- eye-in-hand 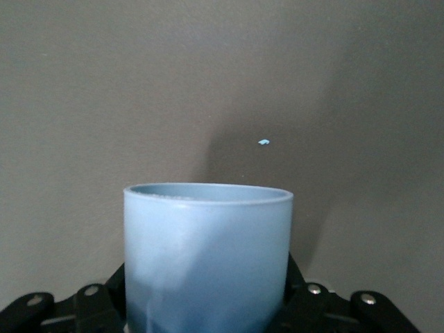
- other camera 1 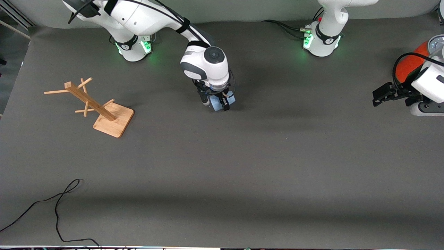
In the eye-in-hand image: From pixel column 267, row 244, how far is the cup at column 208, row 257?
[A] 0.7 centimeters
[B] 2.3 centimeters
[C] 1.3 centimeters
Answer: B
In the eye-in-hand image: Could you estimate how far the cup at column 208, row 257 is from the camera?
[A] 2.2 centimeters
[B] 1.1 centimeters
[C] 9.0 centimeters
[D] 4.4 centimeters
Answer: C
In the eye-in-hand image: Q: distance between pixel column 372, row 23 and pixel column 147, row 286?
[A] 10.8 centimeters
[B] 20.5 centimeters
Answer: B
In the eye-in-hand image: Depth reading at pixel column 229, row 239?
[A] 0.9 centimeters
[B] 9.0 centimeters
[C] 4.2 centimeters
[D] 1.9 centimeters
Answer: B
